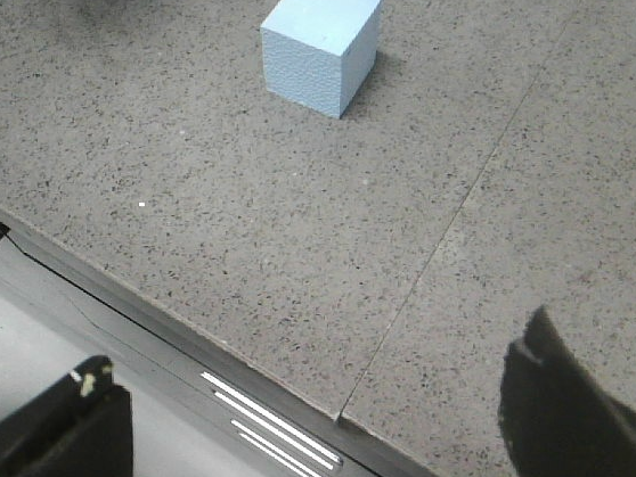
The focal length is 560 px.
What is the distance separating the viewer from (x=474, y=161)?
0.384 m

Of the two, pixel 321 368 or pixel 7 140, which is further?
pixel 7 140

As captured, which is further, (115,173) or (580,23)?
(580,23)

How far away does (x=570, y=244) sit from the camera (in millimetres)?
355

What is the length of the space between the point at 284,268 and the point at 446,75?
19.7cm

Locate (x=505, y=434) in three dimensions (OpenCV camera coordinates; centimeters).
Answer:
(3.8, 4.0, 11.5)

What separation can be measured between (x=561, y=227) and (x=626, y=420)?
11.75 inches

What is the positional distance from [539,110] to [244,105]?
0.210m

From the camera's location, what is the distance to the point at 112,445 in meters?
0.107

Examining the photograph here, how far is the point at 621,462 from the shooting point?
76mm

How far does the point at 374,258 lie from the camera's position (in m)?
0.348

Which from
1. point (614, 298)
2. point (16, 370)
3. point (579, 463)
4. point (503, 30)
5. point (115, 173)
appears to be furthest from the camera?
point (16, 370)

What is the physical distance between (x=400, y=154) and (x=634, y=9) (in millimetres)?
243

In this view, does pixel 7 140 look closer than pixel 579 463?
No

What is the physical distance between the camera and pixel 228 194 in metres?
0.369

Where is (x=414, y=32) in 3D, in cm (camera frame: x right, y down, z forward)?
(7.5, -16.1, 44.3)

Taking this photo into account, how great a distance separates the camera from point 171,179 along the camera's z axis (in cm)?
37.4

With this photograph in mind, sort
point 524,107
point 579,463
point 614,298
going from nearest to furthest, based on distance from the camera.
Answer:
point 579,463 < point 614,298 < point 524,107

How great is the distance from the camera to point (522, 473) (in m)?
0.108

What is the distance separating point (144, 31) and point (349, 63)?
18.1 cm

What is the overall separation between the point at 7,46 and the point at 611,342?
468mm

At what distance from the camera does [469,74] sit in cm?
42.3

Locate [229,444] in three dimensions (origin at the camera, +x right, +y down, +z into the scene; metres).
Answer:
(-0.180, 0.421, 1.145)
